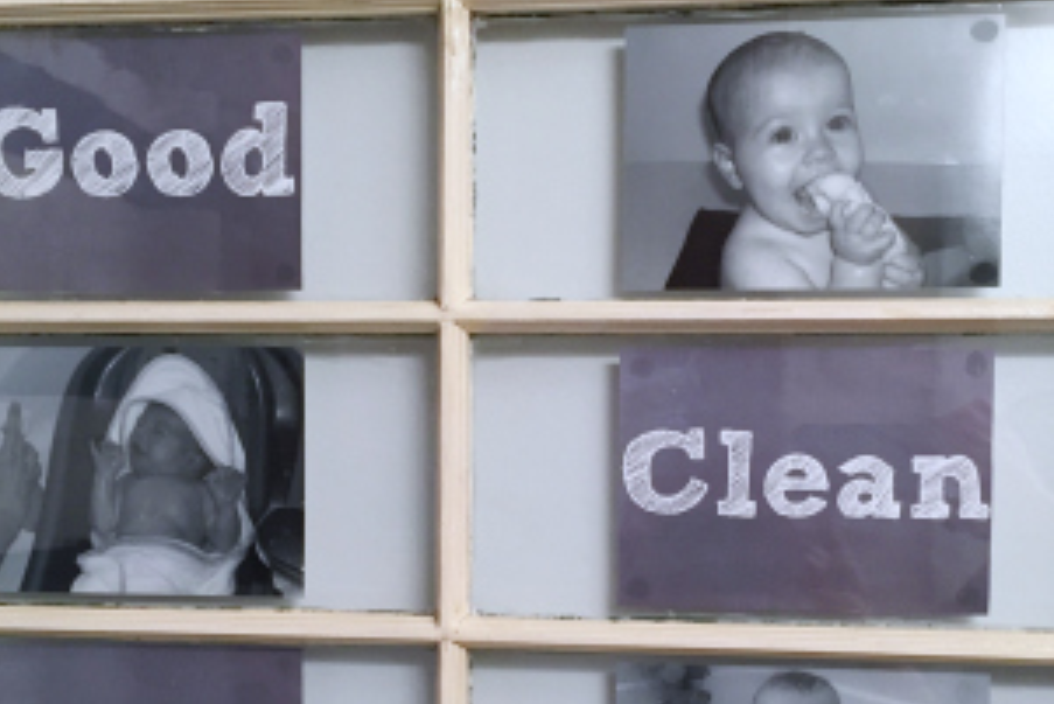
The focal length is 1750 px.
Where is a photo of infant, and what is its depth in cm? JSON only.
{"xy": [814, 155], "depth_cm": 84.5}
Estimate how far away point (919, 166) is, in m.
0.839
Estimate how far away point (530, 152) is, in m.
0.867
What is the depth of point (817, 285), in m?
0.845
